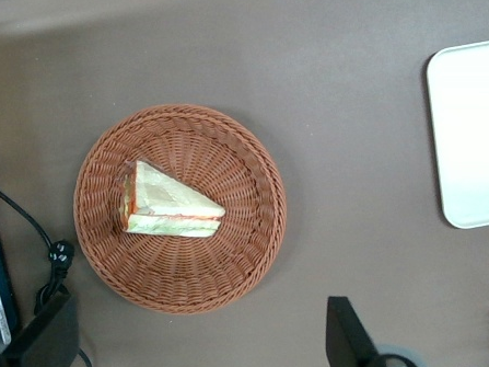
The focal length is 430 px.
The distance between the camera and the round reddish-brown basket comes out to 61.0 cm.
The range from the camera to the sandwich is 53.1 cm.
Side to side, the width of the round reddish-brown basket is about 29.2 cm.
